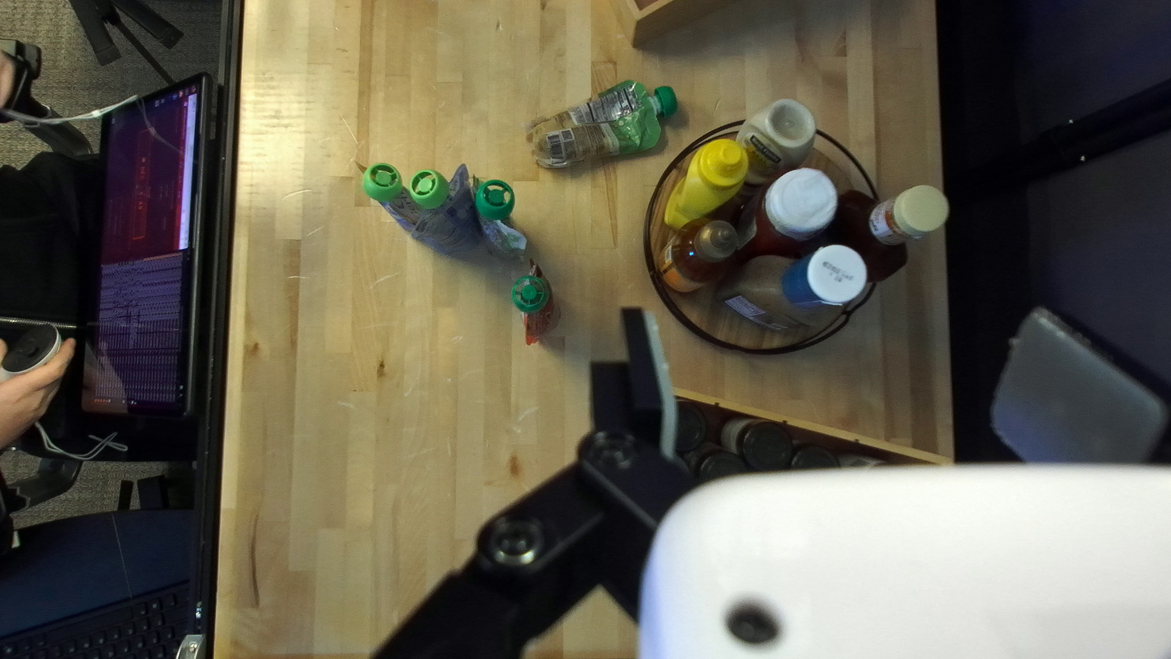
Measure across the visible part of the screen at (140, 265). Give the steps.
True size ≈ 35.4 cm
Edges: (134, 411), (148, 97)
Size in pixels = sqrt((148 - 134)^2 + (411 - 97)^2) = 314 px
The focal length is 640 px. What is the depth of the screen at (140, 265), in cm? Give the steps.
Depth = focal length * true size / size in pixels = 640 * 35.4 / 314 = 72.2 cm
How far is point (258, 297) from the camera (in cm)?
68.0
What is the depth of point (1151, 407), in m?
0.116
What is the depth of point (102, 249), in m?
0.764
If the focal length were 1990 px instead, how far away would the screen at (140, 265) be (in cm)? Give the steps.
Depth = focal length * true size / size in pixels = 1990 * 35.4 / 314 = 224.4 cm
